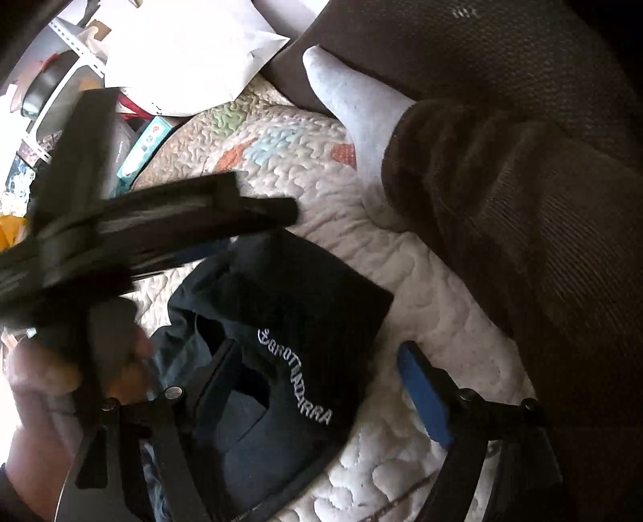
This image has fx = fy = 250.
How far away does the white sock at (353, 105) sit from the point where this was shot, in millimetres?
172 mm
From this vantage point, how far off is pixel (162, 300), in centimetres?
28.5 cm
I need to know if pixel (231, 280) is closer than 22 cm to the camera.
yep
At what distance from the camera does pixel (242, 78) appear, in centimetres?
30.0 cm
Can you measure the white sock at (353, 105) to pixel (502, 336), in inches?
8.0 in
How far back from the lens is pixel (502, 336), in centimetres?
9.6 cm
